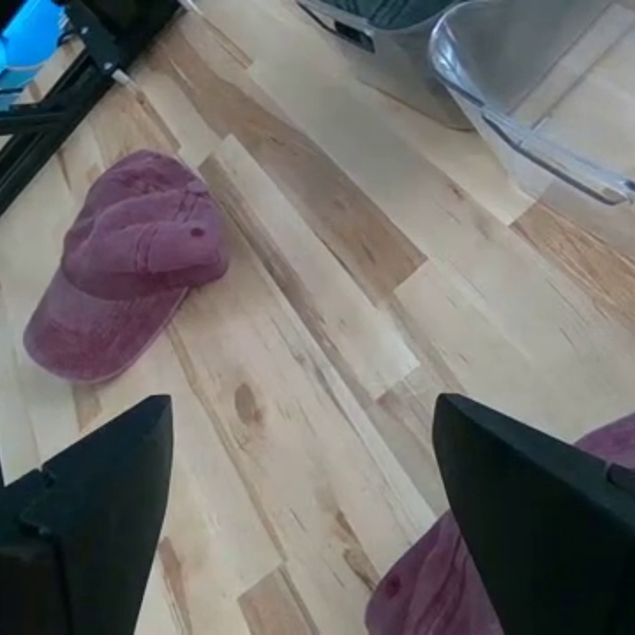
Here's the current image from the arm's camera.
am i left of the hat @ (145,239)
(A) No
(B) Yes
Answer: (A) No
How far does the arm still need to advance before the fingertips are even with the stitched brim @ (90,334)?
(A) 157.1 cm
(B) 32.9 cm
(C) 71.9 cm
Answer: (B) 32.9 cm
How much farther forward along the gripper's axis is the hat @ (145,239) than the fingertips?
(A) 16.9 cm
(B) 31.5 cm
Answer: (B) 31.5 cm
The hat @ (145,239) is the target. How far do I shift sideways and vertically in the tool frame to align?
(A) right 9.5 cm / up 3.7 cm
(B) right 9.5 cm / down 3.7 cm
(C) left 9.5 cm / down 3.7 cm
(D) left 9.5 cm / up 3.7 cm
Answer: (C) left 9.5 cm / down 3.7 cm
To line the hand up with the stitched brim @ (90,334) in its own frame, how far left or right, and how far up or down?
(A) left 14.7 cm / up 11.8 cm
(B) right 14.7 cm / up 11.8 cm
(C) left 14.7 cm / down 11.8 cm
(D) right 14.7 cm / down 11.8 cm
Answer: (C) left 14.7 cm / down 11.8 cm
